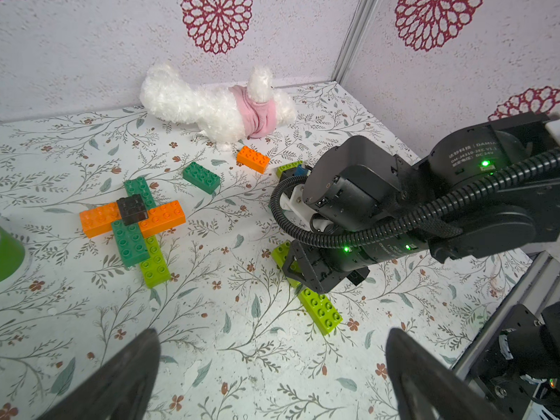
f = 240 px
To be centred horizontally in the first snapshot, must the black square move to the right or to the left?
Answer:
right
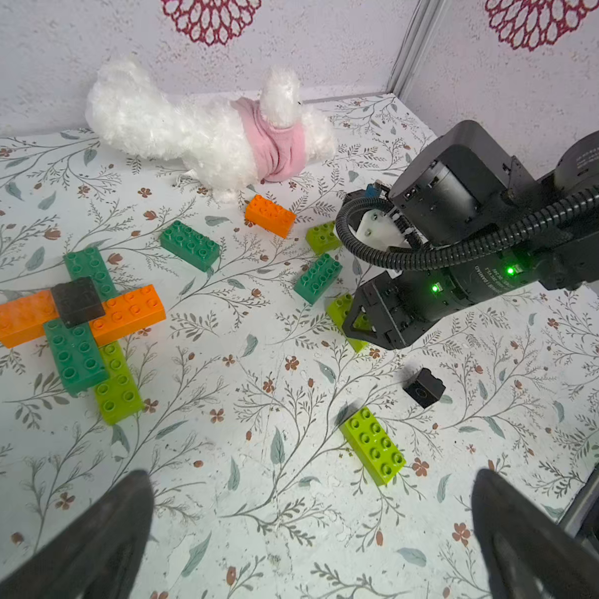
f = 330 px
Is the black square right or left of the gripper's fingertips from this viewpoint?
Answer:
right
